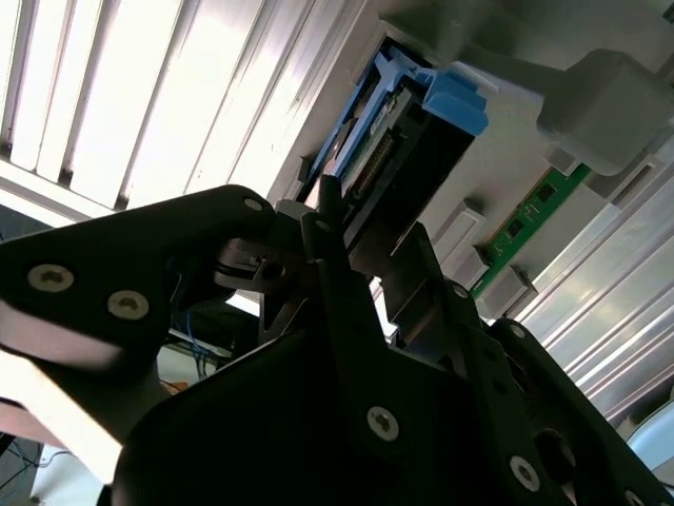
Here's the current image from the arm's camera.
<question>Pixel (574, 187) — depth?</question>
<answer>0.248 m</answer>
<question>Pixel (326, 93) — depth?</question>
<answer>0.251 m</answer>
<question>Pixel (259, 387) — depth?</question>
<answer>0.070 m</answer>
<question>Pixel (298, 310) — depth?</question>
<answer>0.098 m</answer>
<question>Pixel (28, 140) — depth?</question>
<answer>0.274 m</answer>
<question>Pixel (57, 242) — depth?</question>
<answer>0.073 m</answer>
